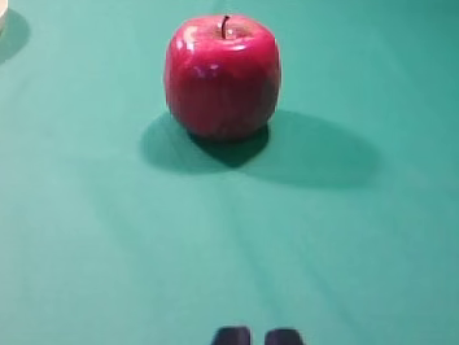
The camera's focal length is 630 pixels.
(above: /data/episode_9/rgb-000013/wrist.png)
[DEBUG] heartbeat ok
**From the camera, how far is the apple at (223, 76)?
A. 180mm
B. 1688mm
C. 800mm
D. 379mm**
D

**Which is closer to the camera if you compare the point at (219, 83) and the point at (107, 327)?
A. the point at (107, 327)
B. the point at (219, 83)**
A

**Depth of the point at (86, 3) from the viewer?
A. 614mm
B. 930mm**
A

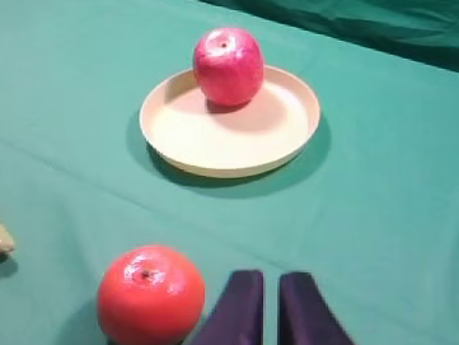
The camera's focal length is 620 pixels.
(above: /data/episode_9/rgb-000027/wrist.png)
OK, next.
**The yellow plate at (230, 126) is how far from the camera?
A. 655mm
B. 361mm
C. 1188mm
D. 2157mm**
A

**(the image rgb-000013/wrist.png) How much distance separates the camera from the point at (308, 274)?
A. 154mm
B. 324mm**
B

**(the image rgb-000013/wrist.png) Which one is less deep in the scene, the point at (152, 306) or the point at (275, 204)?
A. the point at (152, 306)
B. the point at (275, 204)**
A

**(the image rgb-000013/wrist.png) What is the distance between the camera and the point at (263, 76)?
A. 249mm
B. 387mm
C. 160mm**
B

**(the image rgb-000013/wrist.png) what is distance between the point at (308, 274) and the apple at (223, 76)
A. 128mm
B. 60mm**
A

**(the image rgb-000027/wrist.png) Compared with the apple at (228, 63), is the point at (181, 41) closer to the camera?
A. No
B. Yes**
A

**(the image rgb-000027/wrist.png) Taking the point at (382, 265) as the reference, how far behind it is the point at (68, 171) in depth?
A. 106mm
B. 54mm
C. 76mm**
A

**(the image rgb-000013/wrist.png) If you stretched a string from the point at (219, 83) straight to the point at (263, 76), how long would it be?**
28mm.

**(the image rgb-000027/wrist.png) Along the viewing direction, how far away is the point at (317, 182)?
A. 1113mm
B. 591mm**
B

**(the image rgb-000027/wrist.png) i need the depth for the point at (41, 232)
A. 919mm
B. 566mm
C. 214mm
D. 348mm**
B

